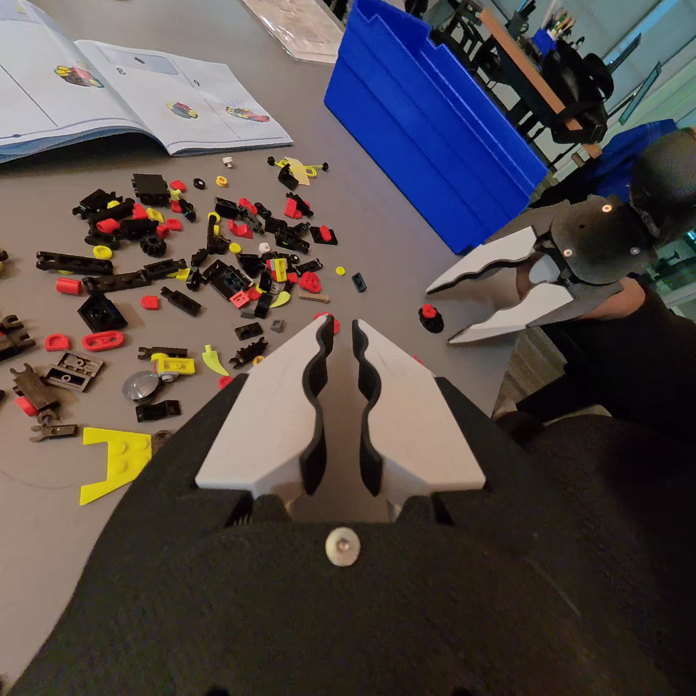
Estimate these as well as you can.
the surface at (426, 522) distance from viewpoint = 2.2 in
the surface at (517, 438) camera distance = 11.1 in
nearer to lens (the surface at (434, 519) / the surface at (394, 29)) = the surface at (434, 519)
measured depth of the surface at (429, 406) = 3.3 in
extra camera distance the surface at (319, 233) compared to the surface at (338, 412) = 2.4 in
